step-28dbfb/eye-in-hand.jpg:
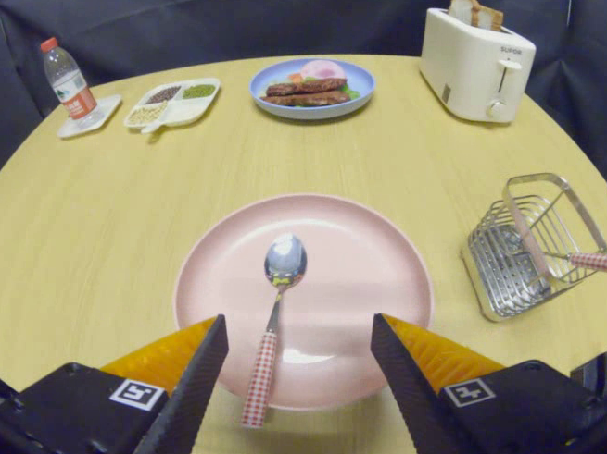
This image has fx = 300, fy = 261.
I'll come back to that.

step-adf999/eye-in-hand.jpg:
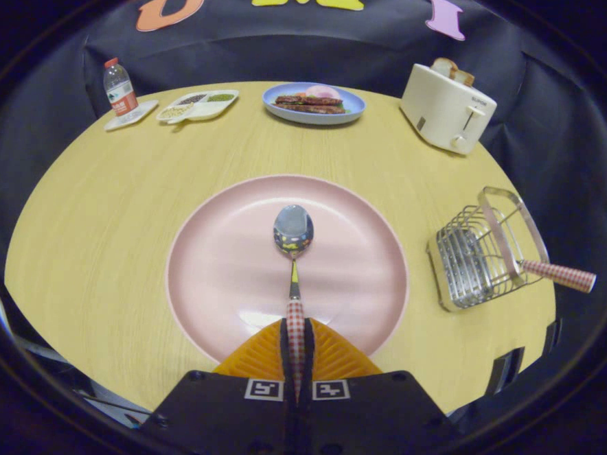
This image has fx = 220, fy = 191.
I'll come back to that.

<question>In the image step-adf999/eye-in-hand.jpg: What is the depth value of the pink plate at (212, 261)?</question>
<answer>0.183 m</answer>
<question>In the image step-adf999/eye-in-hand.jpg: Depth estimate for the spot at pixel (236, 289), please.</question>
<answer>0.172 m</answer>
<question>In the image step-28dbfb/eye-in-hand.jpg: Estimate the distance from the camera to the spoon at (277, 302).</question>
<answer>0.233 m</answer>
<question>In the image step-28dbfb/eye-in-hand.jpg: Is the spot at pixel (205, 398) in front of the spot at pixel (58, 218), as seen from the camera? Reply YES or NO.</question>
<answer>YES</answer>
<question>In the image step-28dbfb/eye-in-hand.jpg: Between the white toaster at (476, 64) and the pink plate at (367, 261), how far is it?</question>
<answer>0.334 m</answer>
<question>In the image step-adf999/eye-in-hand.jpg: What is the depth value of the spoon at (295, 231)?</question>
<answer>0.187 m</answer>
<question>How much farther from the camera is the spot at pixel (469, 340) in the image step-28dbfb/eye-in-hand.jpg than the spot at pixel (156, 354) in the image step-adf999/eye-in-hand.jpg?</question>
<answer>0.081 m</answer>
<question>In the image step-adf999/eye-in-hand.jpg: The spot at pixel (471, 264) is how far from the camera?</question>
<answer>0.164 m</answer>
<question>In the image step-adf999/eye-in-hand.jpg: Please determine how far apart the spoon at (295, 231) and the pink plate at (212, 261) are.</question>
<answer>0.080 m</answer>
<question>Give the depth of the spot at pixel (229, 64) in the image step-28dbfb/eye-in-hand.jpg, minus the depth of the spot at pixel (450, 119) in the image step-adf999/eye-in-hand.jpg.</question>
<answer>0.281 m</answer>
